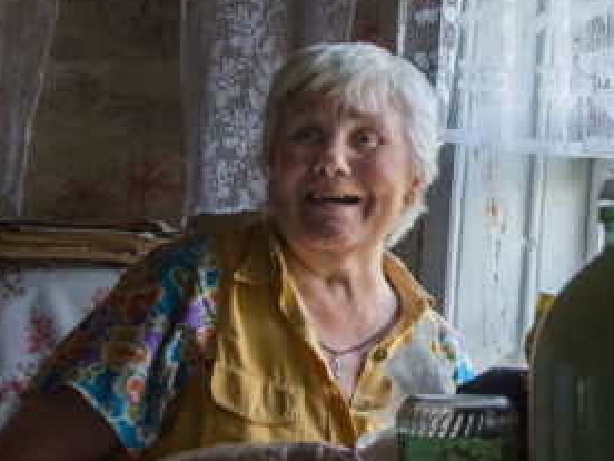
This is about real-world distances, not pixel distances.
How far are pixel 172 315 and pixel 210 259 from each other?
0.32 ft

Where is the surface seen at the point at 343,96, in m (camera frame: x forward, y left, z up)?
(1.80, -0.05, 0.18)

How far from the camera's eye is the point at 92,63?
3068mm

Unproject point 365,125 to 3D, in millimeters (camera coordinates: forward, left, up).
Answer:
(1820, -83, 146)

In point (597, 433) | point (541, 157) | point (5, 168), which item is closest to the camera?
point (597, 433)

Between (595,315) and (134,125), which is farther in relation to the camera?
(134,125)

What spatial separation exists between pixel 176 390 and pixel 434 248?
0.94 meters

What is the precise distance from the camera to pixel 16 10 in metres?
2.83

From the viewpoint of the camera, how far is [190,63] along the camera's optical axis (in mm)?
2562

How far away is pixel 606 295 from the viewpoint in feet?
1.76

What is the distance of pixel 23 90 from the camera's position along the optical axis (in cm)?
283

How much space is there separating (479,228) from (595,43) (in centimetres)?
66

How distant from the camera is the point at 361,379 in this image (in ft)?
5.61

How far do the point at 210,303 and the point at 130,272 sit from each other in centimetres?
12

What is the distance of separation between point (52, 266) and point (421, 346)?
1.04m

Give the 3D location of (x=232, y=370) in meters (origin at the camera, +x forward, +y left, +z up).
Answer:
(1.63, 0.09, -0.17)

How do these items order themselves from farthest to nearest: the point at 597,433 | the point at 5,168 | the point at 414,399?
the point at 5,168 > the point at 414,399 > the point at 597,433

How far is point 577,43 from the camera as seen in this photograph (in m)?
1.82

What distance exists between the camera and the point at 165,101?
122 inches

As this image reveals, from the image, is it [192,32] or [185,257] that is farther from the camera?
[192,32]

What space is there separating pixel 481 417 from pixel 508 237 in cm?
152

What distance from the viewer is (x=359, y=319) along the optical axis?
5.90ft

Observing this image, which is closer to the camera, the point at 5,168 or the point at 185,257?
the point at 185,257
